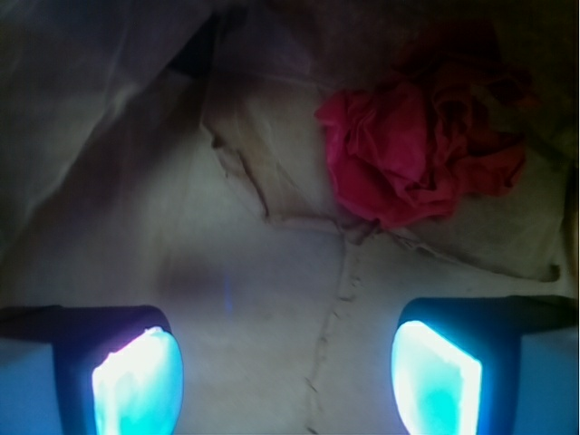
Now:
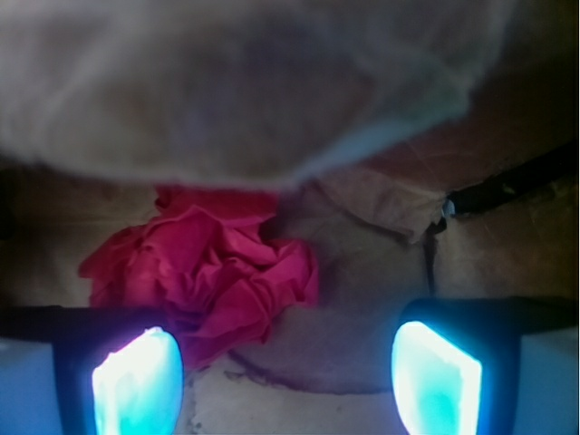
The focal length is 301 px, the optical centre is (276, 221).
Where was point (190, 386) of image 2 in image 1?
[358, 245]
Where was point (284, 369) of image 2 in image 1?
[447, 245]
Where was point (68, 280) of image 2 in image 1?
[263, 131]
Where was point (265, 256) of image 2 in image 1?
[489, 142]
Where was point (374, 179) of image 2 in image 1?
[565, 102]
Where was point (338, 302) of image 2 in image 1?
[498, 201]
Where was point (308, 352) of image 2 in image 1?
[469, 236]
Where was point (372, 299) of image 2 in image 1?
[524, 206]
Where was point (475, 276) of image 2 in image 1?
out of view
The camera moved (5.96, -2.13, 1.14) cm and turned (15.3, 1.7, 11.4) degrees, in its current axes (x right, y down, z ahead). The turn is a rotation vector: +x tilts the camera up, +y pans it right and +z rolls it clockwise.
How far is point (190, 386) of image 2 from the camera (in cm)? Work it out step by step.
Same point in image 1: (358, 245)
Lens distortion: small
Corrected for the turn = (358, 245) rotated by (-15.3, -1.7, -11.4) degrees = (364, 311)
Disparity in x = 364 - 190 = 174 px
Pixels from centre = 364 - 276 = 88 px
Depth = (focal length * move right - pixels from centre * move ahead) / disparity = (301 * 5.96 - 88 * 1.14) / 174 = (1793.96 - 100.32) / 174 = 1693.64 / 174 = 9.7 cm
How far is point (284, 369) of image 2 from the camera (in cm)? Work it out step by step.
Same point in image 1: (447, 245)
Lens distortion: small
Corrected for the turn = (447, 245) rotated by (-15.3, -1.7, -11.4) degrees = (452, 293)
Disparity in x = 452 - 284 = 168 px
Pixels from centre = 452 - 276 = 176 px
Depth = (focal length * move right - pixels from centre * move ahead) / disparity = (301 * 5.96 - 176 * 1.14) / 168 = (1793.96 - 200.64) / 168 = 1593.32 / 168 = 9.5 cm
